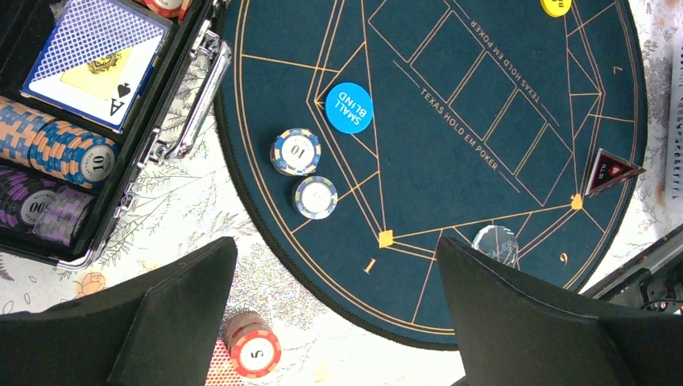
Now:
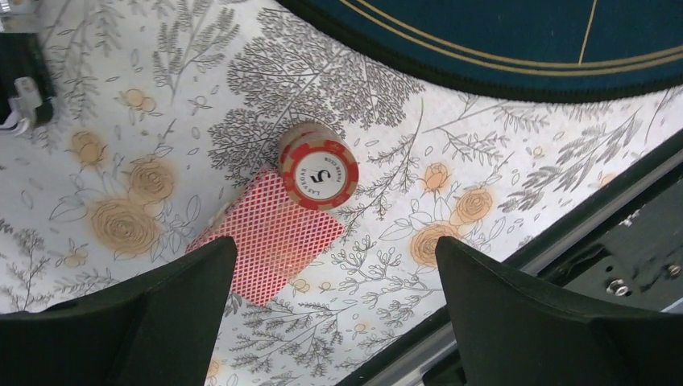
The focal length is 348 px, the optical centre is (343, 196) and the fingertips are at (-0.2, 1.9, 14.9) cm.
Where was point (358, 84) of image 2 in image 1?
[292, 298]
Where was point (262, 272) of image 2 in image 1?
out of view
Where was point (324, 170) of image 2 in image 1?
[261, 350]
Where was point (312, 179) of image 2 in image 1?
[251, 355]
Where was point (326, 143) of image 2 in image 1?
[269, 334]
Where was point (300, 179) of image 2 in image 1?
[243, 353]
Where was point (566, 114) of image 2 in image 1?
[403, 351]
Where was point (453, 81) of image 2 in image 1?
[345, 314]
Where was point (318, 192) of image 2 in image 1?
[251, 364]
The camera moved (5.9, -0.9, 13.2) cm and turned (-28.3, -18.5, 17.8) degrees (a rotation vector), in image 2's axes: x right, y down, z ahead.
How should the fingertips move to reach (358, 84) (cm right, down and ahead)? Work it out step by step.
In image 1: (292, 298)
Lens distortion: small
With the camera's turn undone = (292, 298) rotated by (28.3, 18.5, -17.8) degrees = (412, 116)
Disparity in x = 412 - 358 = 54 px
Pixels from centre = 412 - 343 = 69 px
Depth = (focal length × move right - pixels from centre × move ahead) / disparity = (348 × 5.9 - 69 × 13.2) / 54 = (2053.2 - 910.8) / 54 = 1142.4 / 54 = 21.2 cm
Right of the camera = (x - centre x) × depth / focal length = (358 - 343) × 21.2 / 348 = 0.9 cm
Down from the camera = (y - centre y) × depth / focal length = (84 - 196) × 21.2 / 348 = -6.8 cm
From the fingertips = (right, down, depth) - fingertips = (0.9, -6.8, 21.2) - (-0.2, 1.9, 14.9) = (1.1, -8.7, 6.3) cm
Would the fingertips close on that exact spot? no
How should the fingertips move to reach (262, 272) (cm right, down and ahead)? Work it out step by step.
In image 1: out of view, so can't triangulate
Estimated depth ≈ 23.4 cm
Right of the camera = (x - centre x) × depth / focal length = (262 - 343) × 23.4 / 348 = -5.4 cm
Down from the camera = (y - centre y) × depth / focal length = (272 - 196) × 23.4 / 348 = 5.1 cm
From the fingertips = (right, down, depth) - fingertips = (-5.4, 5.1, 23.4) - (-0.2, 1.9, 14.9) = (-5.2, 3.2, 8.5) cm
Would the fingertips close on that exact spot? no
